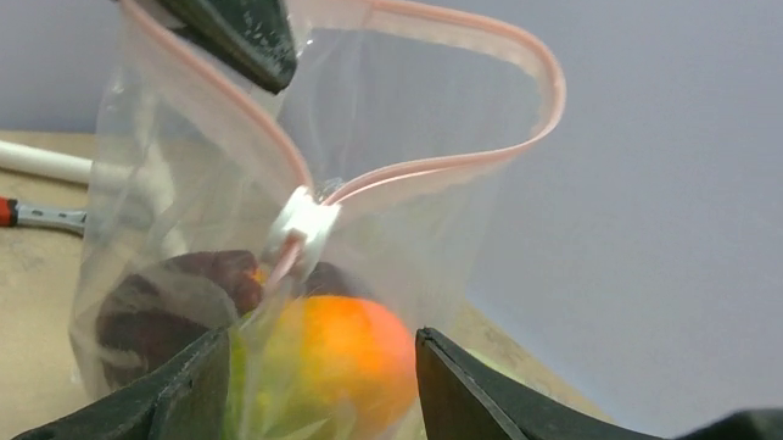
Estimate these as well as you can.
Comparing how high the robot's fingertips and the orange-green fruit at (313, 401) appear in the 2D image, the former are higher.
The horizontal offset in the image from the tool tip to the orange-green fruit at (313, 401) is 0.3 cm left.
